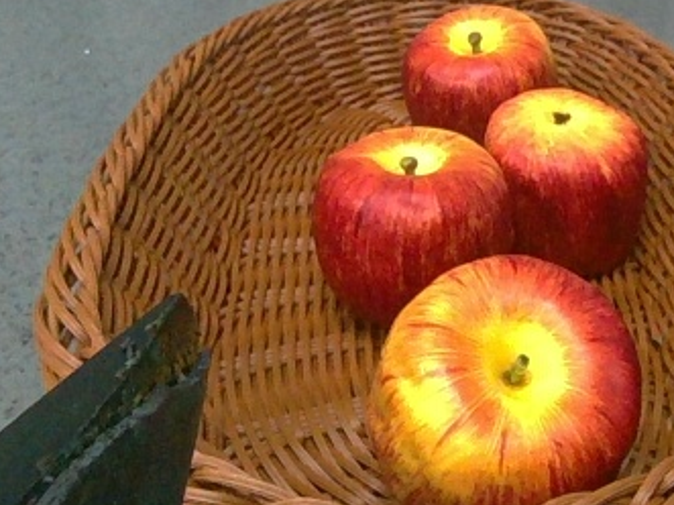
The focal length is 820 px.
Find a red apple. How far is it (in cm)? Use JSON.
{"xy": [412, 200], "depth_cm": 25.9}
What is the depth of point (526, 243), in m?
0.309
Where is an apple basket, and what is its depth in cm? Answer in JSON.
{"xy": [194, 206], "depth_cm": 32.2}
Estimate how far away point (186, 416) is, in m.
0.092
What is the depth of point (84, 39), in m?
0.538
